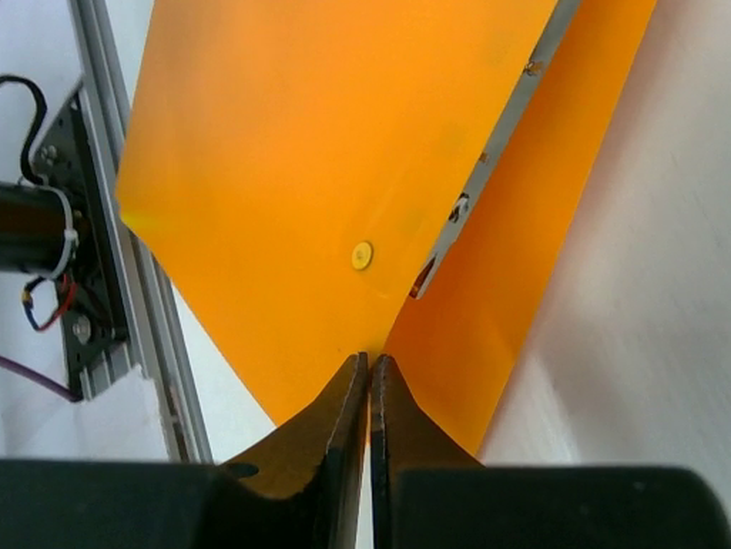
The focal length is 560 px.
Prompt: Is the point at (332,124) farther from the camera than the metal clip strip at (502,129), or is it the other way around?
1) the point at (332,124) 2) the metal clip strip at (502,129)
Response: 1

Prompt: please estimate depth for the point at (423,57)
1) 0.080 m 2) 0.147 m
Response: 2

Prompt: Please tell me the depth of the point at (637,164) as seen from the camera.
1) 0.283 m 2) 0.108 m 3) 0.175 m
Response: 3

Prompt: Would you say the point at (319,183) is behind the point at (224,274), depth-wise, from the camera's view?
1) Yes 2) No
Response: 2

Prompt: How far off is the point at (368,310) from whoever took this picture?
1) 0.024 m 2) 0.045 m 3) 0.083 m 4) 0.155 m
Response: 4

